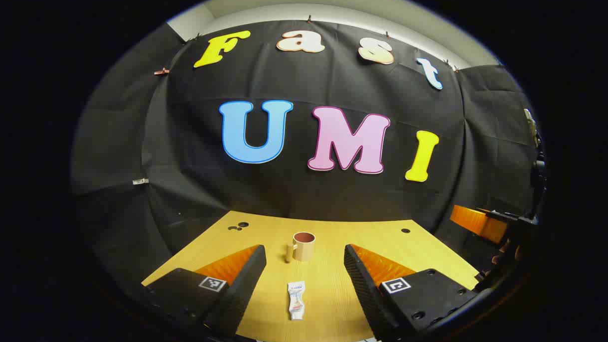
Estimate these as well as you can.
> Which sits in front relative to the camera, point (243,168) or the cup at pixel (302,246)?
the cup at pixel (302,246)
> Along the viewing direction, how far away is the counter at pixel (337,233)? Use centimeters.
69.0 centimeters
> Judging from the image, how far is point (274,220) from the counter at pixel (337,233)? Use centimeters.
33.3 centimeters
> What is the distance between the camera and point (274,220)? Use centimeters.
78.9 centimeters
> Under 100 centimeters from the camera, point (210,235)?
yes
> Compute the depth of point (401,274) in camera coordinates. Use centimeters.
7.3 centimeters
